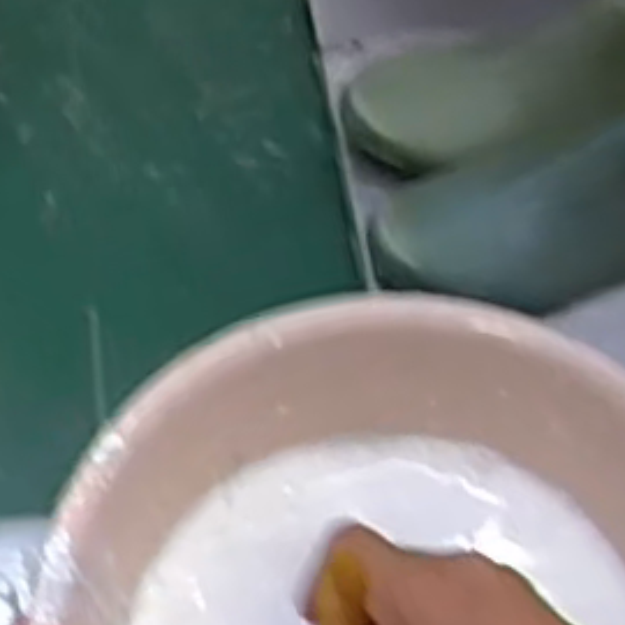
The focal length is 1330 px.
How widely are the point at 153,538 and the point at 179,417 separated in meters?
0.07

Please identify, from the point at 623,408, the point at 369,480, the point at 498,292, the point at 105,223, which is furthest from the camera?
the point at 105,223

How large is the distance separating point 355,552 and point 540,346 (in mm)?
171

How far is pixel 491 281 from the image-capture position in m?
0.72

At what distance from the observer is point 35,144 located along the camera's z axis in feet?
2.78

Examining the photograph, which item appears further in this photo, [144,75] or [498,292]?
[144,75]

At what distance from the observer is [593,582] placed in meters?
0.65

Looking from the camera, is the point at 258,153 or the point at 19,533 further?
the point at 258,153

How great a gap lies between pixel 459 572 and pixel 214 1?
552 millimetres

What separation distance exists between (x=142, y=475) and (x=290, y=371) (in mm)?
84

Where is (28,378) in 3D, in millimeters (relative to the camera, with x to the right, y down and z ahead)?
(-162, 38, 752)

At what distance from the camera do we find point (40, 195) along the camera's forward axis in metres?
0.82

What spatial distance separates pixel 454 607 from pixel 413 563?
0.97 inches

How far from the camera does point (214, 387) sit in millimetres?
599

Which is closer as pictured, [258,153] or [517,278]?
[517,278]

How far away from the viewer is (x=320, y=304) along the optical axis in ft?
1.99

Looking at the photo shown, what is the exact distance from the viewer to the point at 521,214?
71.2cm

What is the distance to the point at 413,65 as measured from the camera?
761 mm

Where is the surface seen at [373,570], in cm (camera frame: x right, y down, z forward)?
(2.2, 9.2, 47.1)

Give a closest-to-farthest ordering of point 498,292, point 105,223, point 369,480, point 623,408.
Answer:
point 623,408, point 369,480, point 498,292, point 105,223

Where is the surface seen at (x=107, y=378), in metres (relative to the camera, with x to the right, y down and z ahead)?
(-0.117, 0.038, 0.754)

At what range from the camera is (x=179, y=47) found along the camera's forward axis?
904 millimetres

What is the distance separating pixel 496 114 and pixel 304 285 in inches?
5.97
